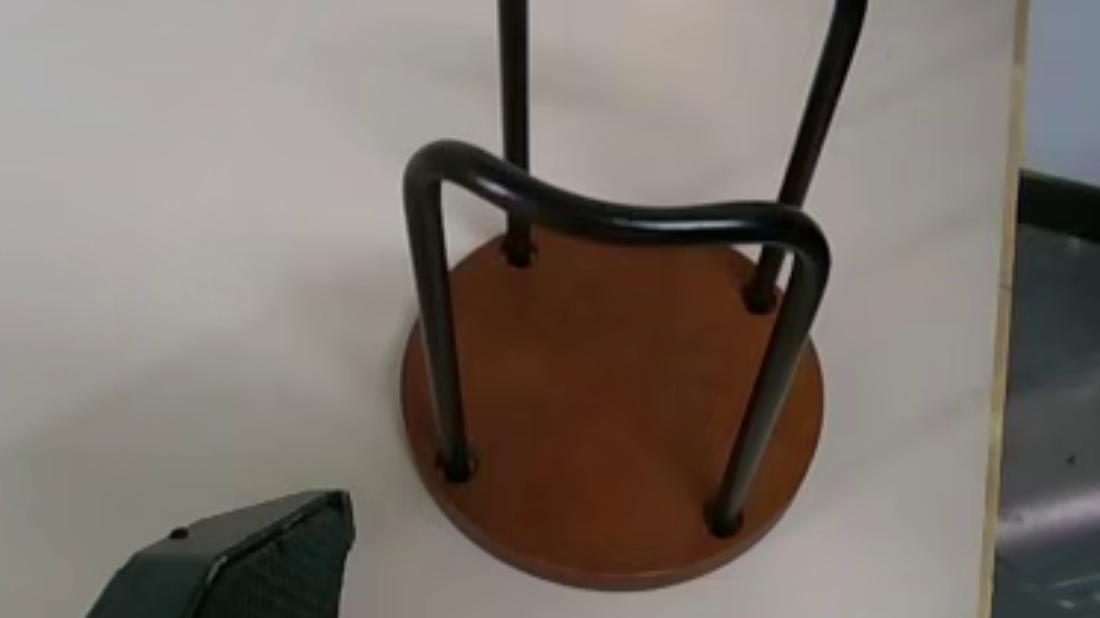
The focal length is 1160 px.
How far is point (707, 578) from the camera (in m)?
0.278
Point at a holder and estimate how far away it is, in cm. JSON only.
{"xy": [598, 384], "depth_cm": 29.0}
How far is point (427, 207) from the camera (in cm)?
18.4
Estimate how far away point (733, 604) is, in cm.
27.6
